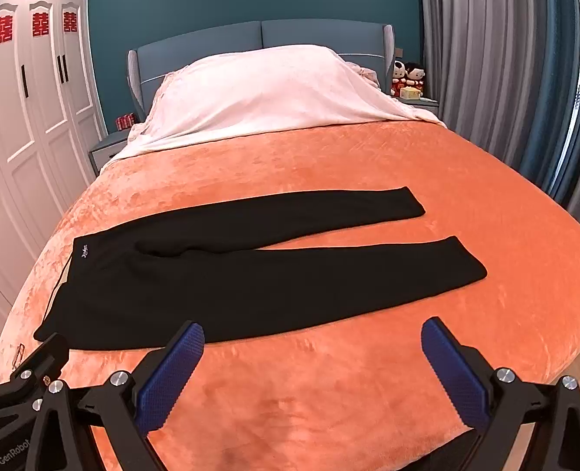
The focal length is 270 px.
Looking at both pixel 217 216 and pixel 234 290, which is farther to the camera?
pixel 217 216

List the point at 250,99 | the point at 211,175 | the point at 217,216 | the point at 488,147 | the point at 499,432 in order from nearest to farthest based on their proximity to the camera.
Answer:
the point at 499,432
the point at 217,216
the point at 211,175
the point at 250,99
the point at 488,147

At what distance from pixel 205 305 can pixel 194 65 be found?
1.45 meters

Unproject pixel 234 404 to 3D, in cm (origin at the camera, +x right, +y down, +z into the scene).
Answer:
(-7.7, 22.0, 29.4)

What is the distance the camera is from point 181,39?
1436 millimetres

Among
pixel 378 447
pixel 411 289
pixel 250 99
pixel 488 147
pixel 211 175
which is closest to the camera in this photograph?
pixel 378 447

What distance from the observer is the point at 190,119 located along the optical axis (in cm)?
115.0

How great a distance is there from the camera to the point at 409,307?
0.39 meters

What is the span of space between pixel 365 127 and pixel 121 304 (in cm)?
118.1

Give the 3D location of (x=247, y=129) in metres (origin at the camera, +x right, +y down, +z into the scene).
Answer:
(-0.196, -0.479, 1.129)

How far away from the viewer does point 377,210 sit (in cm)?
59.4

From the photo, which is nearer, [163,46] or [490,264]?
[490,264]

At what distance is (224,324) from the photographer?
1.284 feet

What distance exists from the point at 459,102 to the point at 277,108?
1.44 meters

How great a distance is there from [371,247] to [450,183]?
17.03 inches

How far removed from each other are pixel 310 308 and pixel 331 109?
104.1 centimetres

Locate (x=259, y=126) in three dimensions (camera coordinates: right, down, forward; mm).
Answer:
(-142, -492, 1131)

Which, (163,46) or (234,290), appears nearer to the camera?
(234,290)

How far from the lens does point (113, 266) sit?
49.9 centimetres

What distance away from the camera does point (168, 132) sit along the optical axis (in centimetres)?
118.2

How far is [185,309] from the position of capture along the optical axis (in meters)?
0.41

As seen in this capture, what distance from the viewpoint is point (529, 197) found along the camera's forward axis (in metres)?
0.64

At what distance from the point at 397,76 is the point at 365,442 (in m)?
2.36
